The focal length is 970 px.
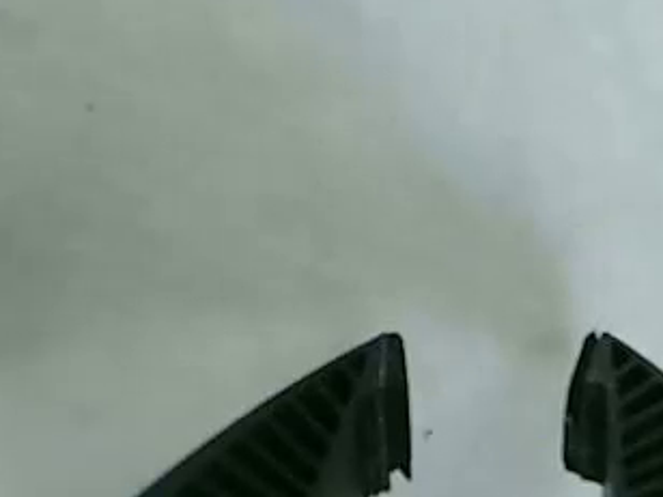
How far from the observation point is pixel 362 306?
13.1cm

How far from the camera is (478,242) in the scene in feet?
0.41

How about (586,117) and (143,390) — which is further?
(143,390)

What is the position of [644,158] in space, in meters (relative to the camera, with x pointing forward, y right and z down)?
(0.116, 0.039, -0.011)

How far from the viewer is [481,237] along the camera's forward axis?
0.12 m

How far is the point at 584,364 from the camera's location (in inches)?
4.75

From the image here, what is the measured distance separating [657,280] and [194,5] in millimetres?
67

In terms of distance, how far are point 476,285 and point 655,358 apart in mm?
26

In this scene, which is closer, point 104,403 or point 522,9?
point 522,9

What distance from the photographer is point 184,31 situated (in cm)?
11.9

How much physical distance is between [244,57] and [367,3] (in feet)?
0.05

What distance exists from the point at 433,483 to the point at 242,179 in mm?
52

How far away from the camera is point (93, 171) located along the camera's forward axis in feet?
0.42

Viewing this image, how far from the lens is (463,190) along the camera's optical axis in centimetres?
12.2

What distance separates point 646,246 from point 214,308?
58 mm

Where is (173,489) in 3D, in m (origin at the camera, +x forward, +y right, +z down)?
(0.099, -0.015, 0.024)

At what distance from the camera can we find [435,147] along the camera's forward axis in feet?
0.39

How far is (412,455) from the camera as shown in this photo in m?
0.14

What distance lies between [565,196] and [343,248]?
30 mm

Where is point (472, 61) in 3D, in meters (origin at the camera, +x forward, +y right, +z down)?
(0.115, 0.017, -0.023)
